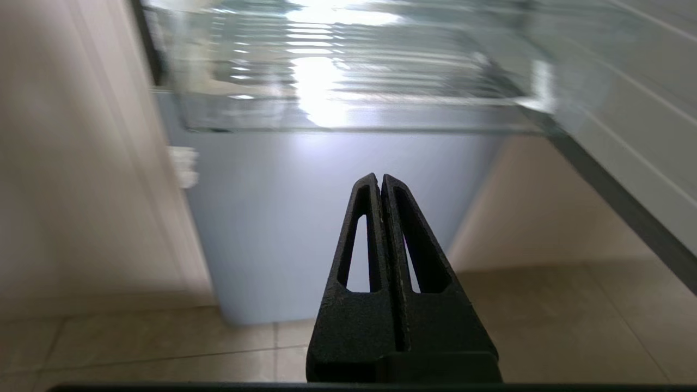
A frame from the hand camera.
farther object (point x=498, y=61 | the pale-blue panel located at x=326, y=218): The pale-blue panel located at x=326, y=218.
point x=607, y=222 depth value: 108 centimeters.
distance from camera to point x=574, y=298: 117 centimeters.
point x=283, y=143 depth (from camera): 59 centimeters.
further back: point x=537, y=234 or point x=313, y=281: Point x=537, y=234.
